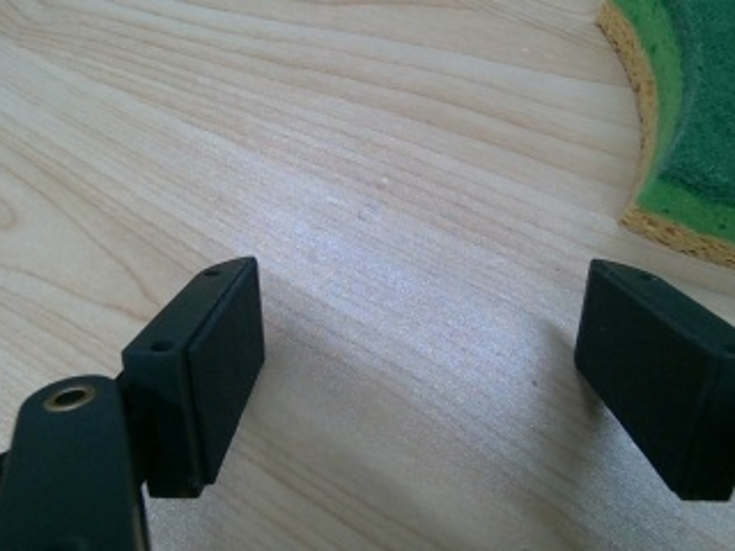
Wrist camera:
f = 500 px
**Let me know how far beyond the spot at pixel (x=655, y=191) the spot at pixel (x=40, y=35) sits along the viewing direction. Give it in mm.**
Approximately 51 mm.

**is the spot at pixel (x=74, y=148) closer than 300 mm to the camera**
yes

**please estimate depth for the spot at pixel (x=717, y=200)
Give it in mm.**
Estimated at 100 mm.

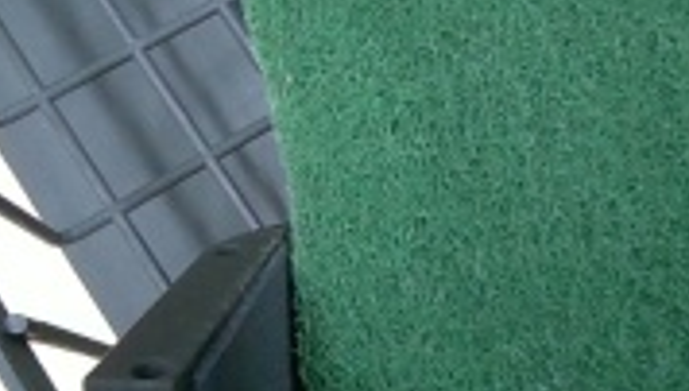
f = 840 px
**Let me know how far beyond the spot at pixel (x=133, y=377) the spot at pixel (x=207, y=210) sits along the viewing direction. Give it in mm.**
Approximately 138 mm.

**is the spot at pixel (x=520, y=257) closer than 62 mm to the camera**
no

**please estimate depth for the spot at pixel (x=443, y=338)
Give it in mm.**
Estimated at 80 mm.

